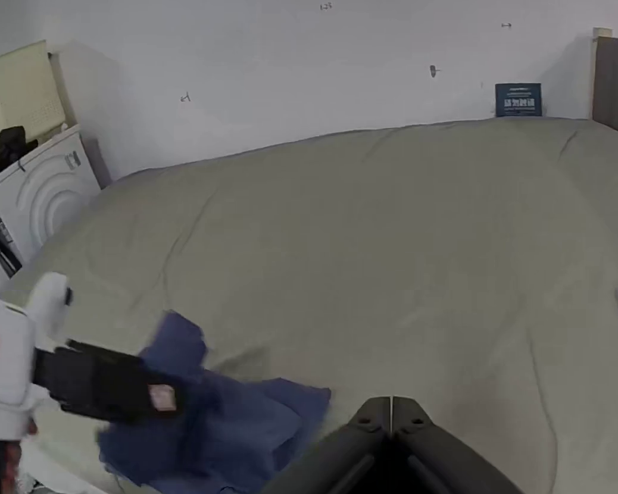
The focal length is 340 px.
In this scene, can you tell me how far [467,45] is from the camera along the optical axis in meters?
0.941

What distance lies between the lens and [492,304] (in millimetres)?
366

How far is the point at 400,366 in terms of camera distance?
1.123ft

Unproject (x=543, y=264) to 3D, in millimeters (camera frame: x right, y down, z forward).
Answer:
(321, 24, 388)

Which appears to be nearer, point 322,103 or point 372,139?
point 372,139

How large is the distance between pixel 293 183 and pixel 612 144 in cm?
84.5

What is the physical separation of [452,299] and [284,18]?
1.135 metres

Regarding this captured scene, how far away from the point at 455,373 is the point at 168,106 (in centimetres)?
149.0

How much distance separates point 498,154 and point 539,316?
1.746 ft

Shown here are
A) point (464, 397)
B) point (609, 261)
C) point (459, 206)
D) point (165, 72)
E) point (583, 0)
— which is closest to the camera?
point (464, 397)

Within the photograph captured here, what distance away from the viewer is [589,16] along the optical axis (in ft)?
2.346

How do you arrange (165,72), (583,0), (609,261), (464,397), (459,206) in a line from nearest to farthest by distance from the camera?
(464,397), (609,261), (459,206), (583,0), (165,72)

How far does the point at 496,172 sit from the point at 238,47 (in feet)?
3.406

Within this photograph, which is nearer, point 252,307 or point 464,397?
point 464,397

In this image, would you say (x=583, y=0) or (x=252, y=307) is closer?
(x=252, y=307)

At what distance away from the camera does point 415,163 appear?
777 mm

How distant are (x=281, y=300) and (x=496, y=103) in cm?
106.7

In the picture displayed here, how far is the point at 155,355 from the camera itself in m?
0.275

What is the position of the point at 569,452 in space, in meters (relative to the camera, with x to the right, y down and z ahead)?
(0.218, 0.188, 0.199)

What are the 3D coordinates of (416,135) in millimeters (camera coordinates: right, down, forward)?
(318, -346, 968)

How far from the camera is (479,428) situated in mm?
256

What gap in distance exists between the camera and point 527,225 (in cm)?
46.3

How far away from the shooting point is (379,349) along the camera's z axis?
1.211 ft
